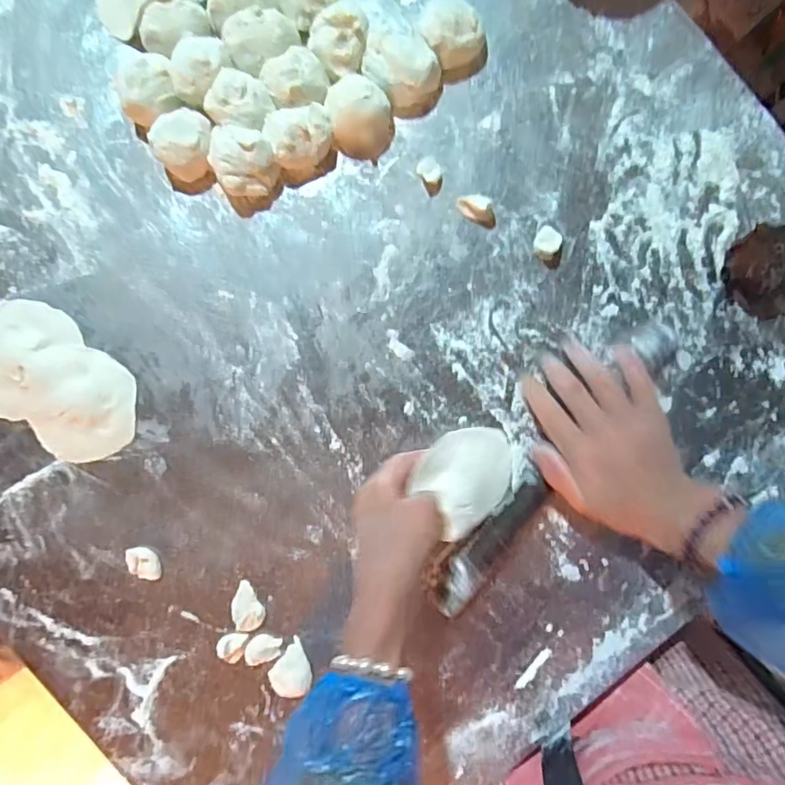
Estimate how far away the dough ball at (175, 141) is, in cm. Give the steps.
Endpoints: (185, 107), (185, 182)
True span ~ 6.3 cm
Apparent span = 182 - 107 = 75 px
Focal length ~ 550 px
Distance from the camera = focal length * true span / apparent span = 550 * 6.3 / 75 = 46.2 cm
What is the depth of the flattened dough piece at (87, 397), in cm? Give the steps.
Endpoints: (82, 345), (81, 464)
True span ~ 10.2 cm
Apparent span = sqrt((82 - 81)**2 + (464 - 345)**2) = 119 px
Distance from the camera = focal length * true span / apparent span = 550 * 10.2 / 119 = 47.1 cm
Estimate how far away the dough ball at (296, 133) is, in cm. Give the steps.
Endpoints: (262, 133), (332, 134)
True span ~ 5.9 cm
Apparent span = sqrt((332 - 262)**2 + (134 - 133)**2) = 70 px
Distance from the camera = focal length * true span / apparent span = 550 * 5.9 / 70 = 46.4 cm
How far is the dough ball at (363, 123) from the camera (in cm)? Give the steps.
Endpoints: (359, 74), (359, 160)
True span ~ 7.3 cm
Apparent span = 160 - 74 = 86 px
Distance from the camera = focal length * true span / apparent span = 550 * 7.3 / 86 = 46.7 cm
